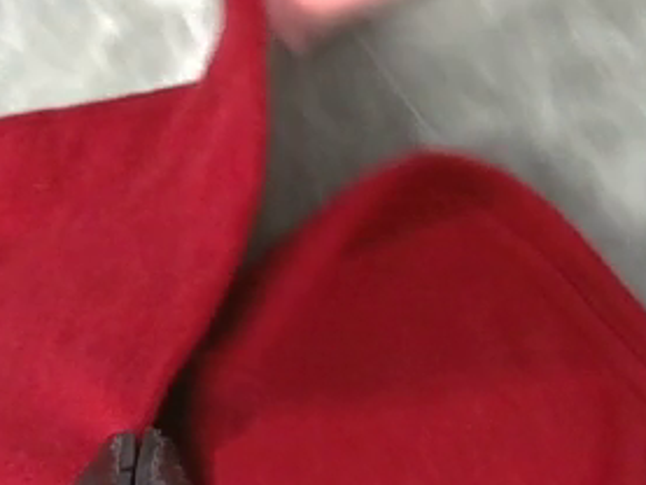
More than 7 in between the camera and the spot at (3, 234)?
Yes
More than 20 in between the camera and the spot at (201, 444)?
No
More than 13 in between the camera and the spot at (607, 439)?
No
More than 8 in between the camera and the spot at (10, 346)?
Yes
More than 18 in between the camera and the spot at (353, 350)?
No
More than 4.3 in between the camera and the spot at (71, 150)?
Yes
